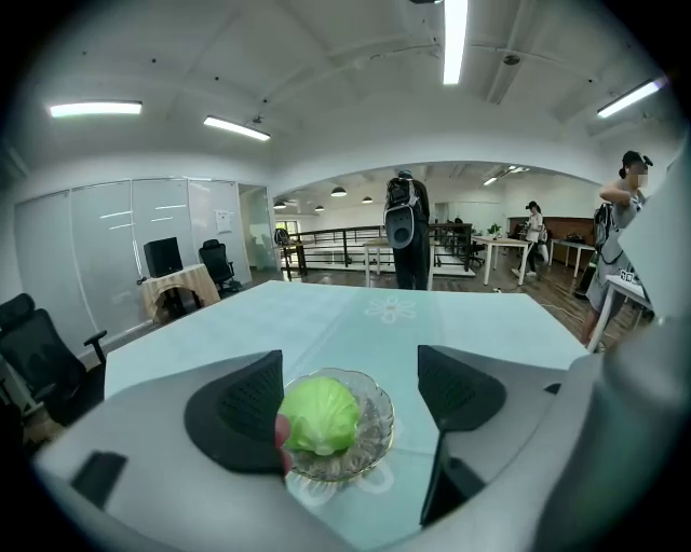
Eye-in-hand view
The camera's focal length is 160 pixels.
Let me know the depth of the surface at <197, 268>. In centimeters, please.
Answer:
Approximately 184.6 centimeters.
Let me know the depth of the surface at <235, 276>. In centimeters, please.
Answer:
Approximately 321.7 centimeters.
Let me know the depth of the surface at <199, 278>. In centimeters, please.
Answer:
Approximately 185.8 centimeters.
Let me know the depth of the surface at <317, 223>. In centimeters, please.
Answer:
Approximately 553.9 centimeters.
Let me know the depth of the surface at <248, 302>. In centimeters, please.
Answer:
Approximately 59.4 centimeters.
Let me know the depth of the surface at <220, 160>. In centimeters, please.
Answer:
Approximately 255.6 centimeters.
